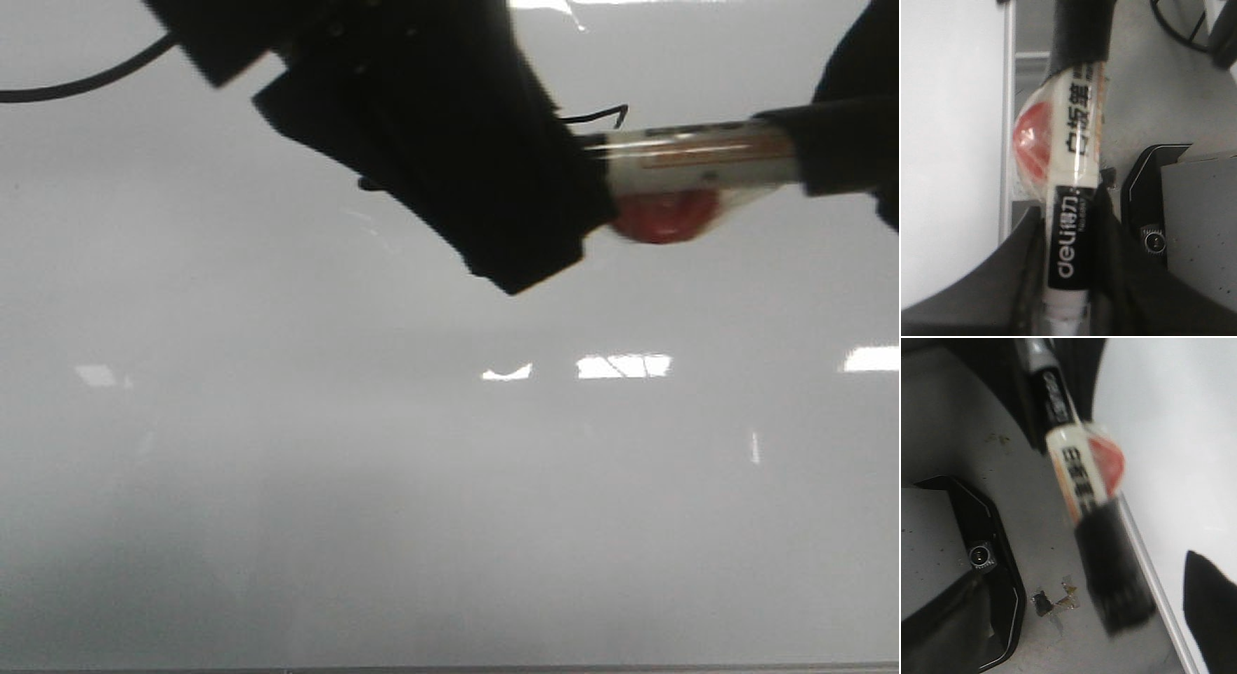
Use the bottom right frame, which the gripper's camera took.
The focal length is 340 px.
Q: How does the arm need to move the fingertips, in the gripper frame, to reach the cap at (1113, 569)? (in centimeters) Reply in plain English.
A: The fingertips need to go 0.7cm right, 1.4cm up and 0.9cm back.
